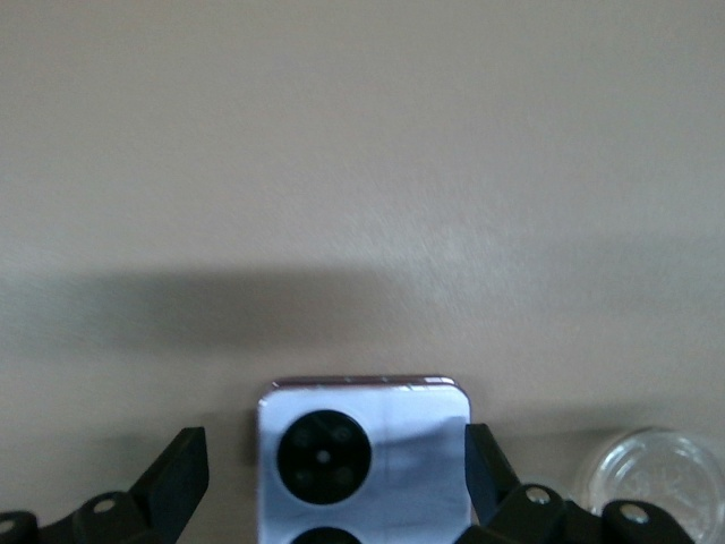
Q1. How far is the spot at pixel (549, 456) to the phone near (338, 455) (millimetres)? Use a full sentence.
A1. The segment joining the spot at pixel (549, 456) and the phone near (338, 455) has a length of 83 mm.

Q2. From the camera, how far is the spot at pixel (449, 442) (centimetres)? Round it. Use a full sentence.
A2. Seen from the camera, the spot at pixel (449, 442) lies at a depth of 16 cm.

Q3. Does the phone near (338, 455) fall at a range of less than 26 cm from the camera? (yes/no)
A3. yes

